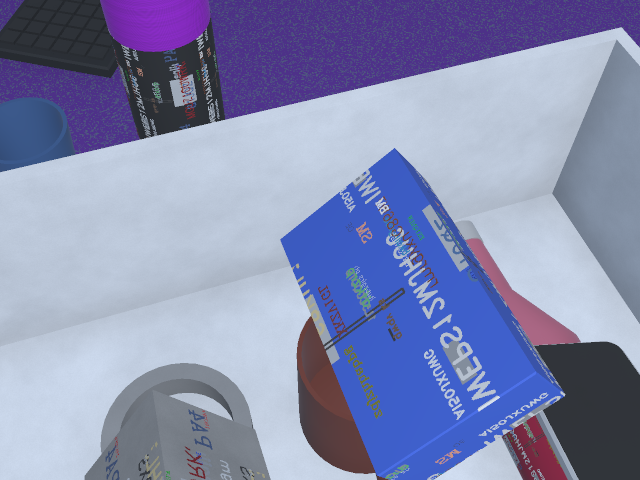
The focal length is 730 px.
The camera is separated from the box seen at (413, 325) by 38 cm.
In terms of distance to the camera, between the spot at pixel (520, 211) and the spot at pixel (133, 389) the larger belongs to the spot at pixel (520, 211).
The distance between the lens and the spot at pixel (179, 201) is 48 cm.
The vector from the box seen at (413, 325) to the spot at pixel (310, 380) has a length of 17 cm.
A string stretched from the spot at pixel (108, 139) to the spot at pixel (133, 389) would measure 27 cm.
